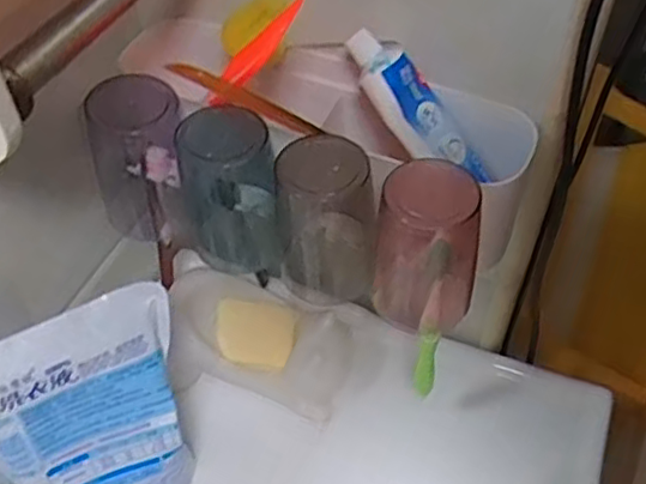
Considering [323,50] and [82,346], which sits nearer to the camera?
[82,346]

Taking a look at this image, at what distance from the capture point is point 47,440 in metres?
0.432

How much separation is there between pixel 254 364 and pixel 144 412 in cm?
14.8

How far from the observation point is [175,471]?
484 mm

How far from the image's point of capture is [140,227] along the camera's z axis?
507 mm

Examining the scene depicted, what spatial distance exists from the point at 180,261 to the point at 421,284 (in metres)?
0.237

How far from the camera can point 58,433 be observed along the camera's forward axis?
434mm

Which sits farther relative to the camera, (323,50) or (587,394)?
(587,394)

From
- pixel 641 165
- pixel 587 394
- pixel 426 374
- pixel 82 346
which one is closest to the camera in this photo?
pixel 82 346

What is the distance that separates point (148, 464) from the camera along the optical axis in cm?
47.1

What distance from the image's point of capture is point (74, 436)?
0.441 metres

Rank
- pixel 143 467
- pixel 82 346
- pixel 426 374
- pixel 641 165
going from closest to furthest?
1. pixel 82 346
2. pixel 143 467
3. pixel 426 374
4. pixel 641 165

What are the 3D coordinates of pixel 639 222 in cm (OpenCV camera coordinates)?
(35.5, -2.3, 78.2)

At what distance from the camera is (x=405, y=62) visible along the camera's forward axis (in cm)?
43.7

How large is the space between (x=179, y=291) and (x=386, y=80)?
25.2cm

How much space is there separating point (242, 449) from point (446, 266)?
25.0 centimetres

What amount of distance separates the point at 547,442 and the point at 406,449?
0.119m

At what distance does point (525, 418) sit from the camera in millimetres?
599

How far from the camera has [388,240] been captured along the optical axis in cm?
44.0

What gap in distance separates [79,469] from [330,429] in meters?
0.209

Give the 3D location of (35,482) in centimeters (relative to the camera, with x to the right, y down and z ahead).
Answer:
(-17.0, 14.4, 44.4)

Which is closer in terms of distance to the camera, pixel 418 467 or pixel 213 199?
pixel 213 199

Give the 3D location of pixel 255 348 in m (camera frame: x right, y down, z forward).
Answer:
(-0.054, 0.088, 0.600)
